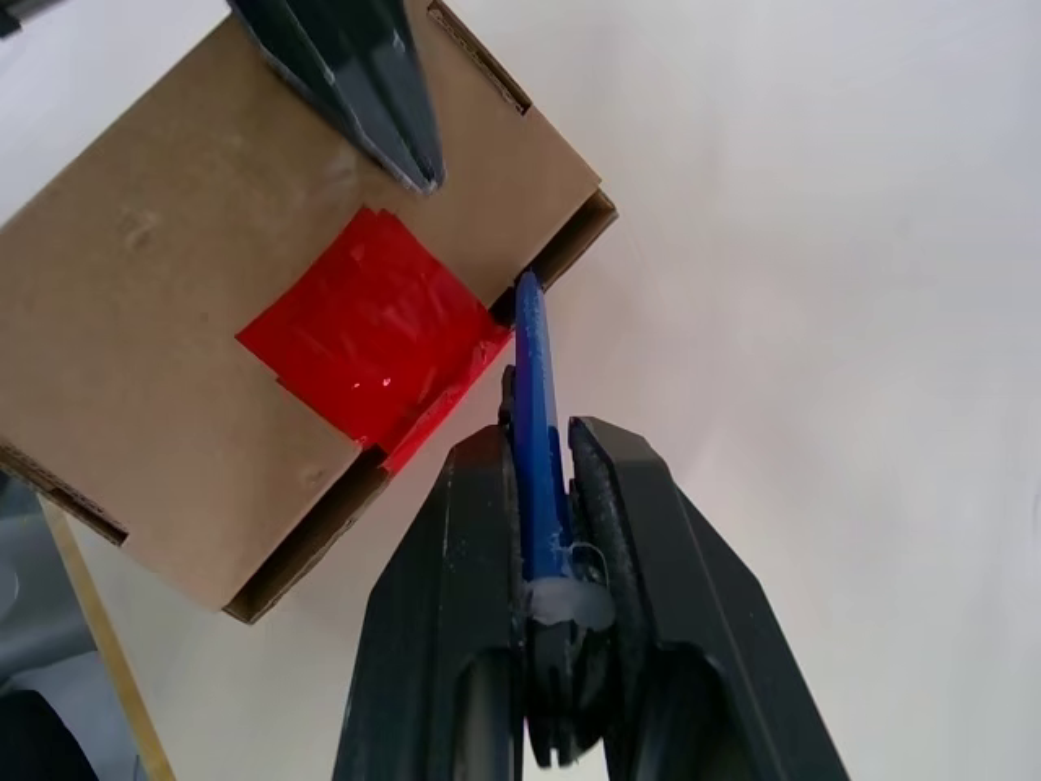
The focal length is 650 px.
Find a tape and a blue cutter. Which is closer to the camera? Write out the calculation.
Tape: at (366, 326), depth ≈ 12.4 cm
Blue cutter: at (537, 407), depth ≈ 8.6 cm
Compare the depths: 8.6 < 12.4
Closer: blue cutter
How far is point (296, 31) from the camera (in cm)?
10.9
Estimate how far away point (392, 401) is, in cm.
12.5
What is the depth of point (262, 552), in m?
0.119
